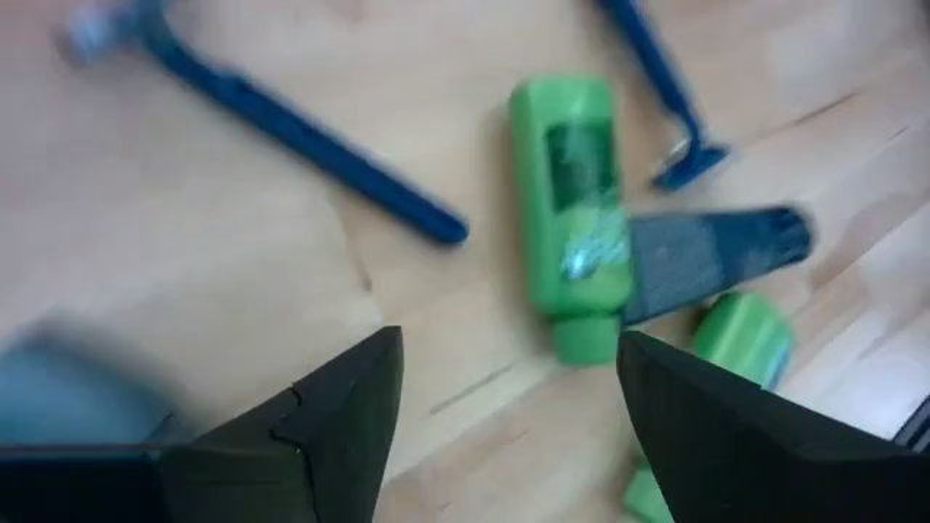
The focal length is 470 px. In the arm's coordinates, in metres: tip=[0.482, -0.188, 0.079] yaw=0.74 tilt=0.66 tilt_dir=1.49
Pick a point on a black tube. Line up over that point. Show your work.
Black tube: pixel (712, 254)
Going straight down, the gripper lands at: (422, 336)
Gap right in the image: about 0.111 m
Gap up in the image: about 0.030 m
Image right, in the arm's axes = (cos(yaw), sin(yaw)) = (cos(0.74), sin(0.74)) = (0.738, 0.674)
Image up, in the arm's axes = (-sin(yaw), cos(yaw)) = (-0.674, 0.738)
Move = gap right * image right + gap up * image up = 0.111 * (0.738, 0.674) + 0.030 * (-0.674, 0.738) = (0.062, 0.097) m
New position = tip + move = (0.482, -0.188) + (0.062, 0.097) = (0.544, -0.091) m
Distance to move = sqrt(0.062^2 + 0.097^2) = 0.115 m
Lined up before the move (within 0.02 m)? 0.115 >= 0.02, so no
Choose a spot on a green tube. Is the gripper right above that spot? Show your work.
Green tube: pixel (571, 204)
Going straight down, the gripper lands at: (422, 336)
Gap right in the image: about 0.039 m
Gap up in the image: about 0.043 m
Image right, in the arm's axes = (cos(yaw), sin(yaw)) = (cos(0.74), sin(0.74)) = (0.738, 0.674)
Image up, in the arm's axes = (-sin(yaw), cos(yaw)) = (-0.674, 0.738)
Move = gap right * image right + gap up * image up = 0.039 * (0.738, 0.674) + 0.043 * (-0.674, 0.738) = (0.000, 0.058) m
New position = tip + move = (0.482, -0.188) + (0.000, 0.058) = (0.482, -0.130) m
Distance to move = sqrt(0.000^2 + 0.058^2) = 0.058 m
Lined up (within 0.02 m)? 0.058 >= 0.02, so no
